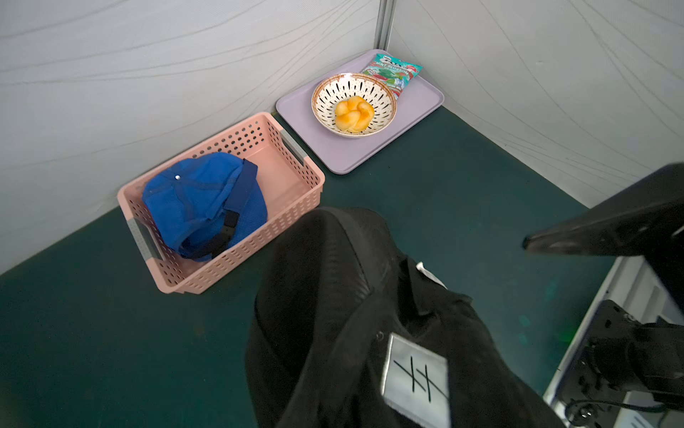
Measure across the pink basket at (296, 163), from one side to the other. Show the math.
True size ≈ 21.9 cm
Opposite edges: (191, 147), (253, 254)
Apparent size = √((253 - 191)² + (254 - 147)²) = 124 px
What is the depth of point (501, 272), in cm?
43.8
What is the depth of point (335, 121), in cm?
55.0
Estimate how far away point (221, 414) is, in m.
0.341
